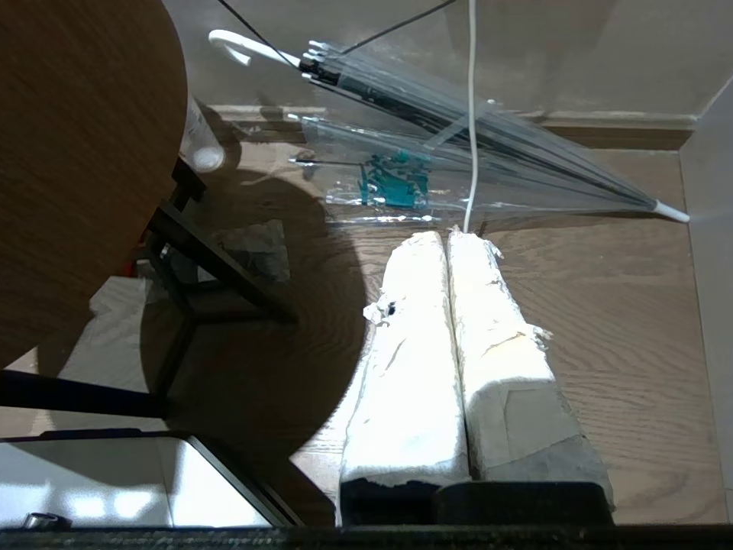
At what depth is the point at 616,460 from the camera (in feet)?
2.217

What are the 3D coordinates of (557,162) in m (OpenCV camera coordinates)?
(0.265, -0.157, 0.672)

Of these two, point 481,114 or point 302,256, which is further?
point 302,256

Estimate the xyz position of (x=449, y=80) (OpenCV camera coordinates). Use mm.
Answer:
(112, -262, 662)

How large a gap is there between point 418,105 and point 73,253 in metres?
0.467

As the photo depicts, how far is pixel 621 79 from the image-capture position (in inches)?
24.94

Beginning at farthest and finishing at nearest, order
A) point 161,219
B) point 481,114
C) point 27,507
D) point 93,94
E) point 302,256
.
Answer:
1. point 302,256
2. point 481,114
3. point 27,507
4. point 161,219
5. point 93,94

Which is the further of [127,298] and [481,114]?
[127,298]

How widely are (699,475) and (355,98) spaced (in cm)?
69.4

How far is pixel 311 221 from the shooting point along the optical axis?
78.4 centimetres

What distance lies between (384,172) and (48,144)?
0.498m

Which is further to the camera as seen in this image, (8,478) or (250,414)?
(250,414)

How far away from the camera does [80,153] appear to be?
26.4 cm

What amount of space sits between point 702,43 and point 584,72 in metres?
0.133

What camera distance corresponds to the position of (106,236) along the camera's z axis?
303 millimetres

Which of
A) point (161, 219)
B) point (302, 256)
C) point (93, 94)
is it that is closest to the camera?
point (93, 94)

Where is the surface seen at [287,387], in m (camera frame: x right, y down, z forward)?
(-0.115, 0.164, 0.737)

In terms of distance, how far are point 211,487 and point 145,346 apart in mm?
389

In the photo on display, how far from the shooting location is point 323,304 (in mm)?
756

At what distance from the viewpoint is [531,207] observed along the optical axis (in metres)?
0.717

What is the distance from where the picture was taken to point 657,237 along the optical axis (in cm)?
71.5

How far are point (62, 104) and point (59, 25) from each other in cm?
3.4

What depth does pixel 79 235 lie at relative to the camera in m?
0.285
